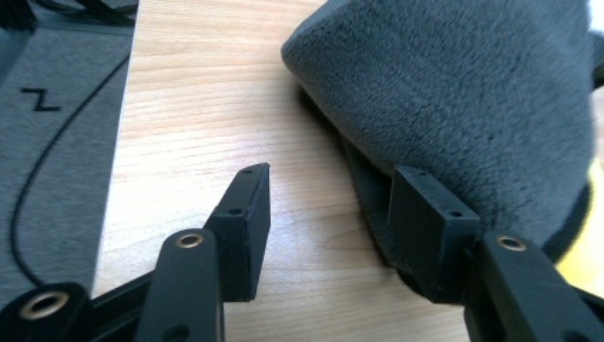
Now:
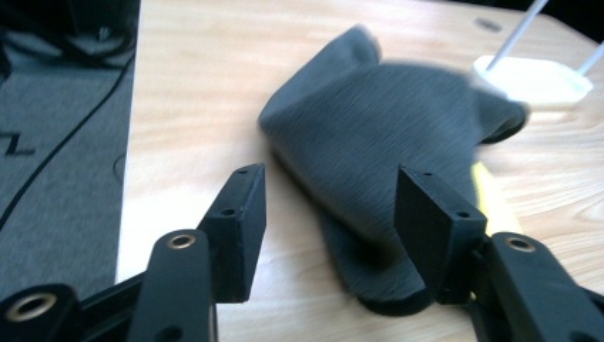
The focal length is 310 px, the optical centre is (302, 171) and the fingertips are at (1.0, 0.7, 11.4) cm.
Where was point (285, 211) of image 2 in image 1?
[312, 165]
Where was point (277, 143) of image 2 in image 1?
[303, 82]
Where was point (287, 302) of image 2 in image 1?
[311, 275]
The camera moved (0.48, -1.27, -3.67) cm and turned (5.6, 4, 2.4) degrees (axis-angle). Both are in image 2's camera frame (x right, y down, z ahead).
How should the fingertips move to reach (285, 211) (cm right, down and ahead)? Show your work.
Same point in image 1: (312, 165)
Lens distortion: small
Corrected for the turn = (312, 165) rotated by (-5.6, -4, -2.4) degrees = (291, 195)
Parallax in y = 195 - 211 = -16 px
Pixels from centre = 195 - 171 = 24 px
Depth = (focal length * move down - pixels from centre * move ahead) / parallax = (310 * (-1.27) - 24 * (-3.67)) / (-16) = (-393.7 - (-88.08)) / (-16) = -305.62 / (-16) = 19.1 cm
Right of the camera = (x - centre x) * depth / focal length = (285 - 302) * 19.1 / 310 = -1.0 cm
Down from the camera = (y - centre y) * depth / focal length = (211 - 171) * 19.1 / 310 = 2.5 cm
From the fingertips = (right, down, depth) - fingertips = (-1.0, 2.5, 19.1) - (1.0, 0.7, 11.4) = (-2.0, 1.8, 7.7) cm
Between the fingers? no
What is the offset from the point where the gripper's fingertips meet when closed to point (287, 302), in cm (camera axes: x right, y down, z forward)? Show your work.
Same point in image 1: (311, 275)
Lens distortion: small
Corrected for the turn = (311, 275) rotated by (-5.6, -4, -2.4) degrees = (294, 310)
Parallax in y = 310 - 302 = 8 px, too small to triangulate
Depth by eye: about 16.2 cm
Right of the camera = (x - centre x) * depth / focal length = (287 - 302) * 16.2 / 310 = -0.8 cm
Down from the camera = (y - centre y) * depth / focal length = (302 - 171) * 16.2 / 310 = 6.8 cm
From the fingertips = (right, down, depth) - fingertips = (-0.8, 6.8, 16.2) - (1.0, 0.7, 11.4) = (-1.8, 6.1, 4.8) cm
Between the fingers? no
